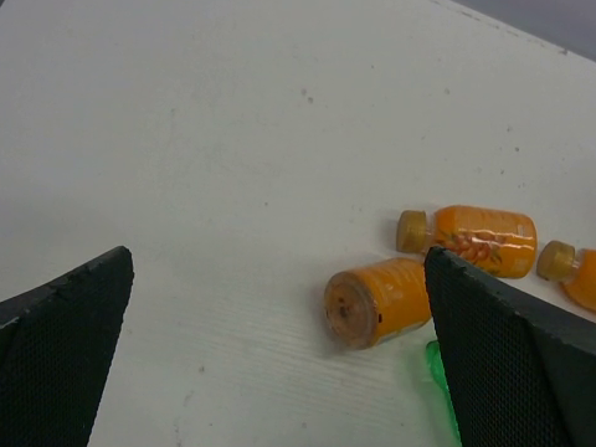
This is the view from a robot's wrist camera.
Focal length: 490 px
* **straight-line distance point 246,308 to point 90,13 (millimetres):** 324
* **estimated depth of point 195,252 (millimetres):** 411
* **point 414,113/point 132,63 farther from lens:** point 414,113
* **camera range to point 452,196 (millimetres):** 517
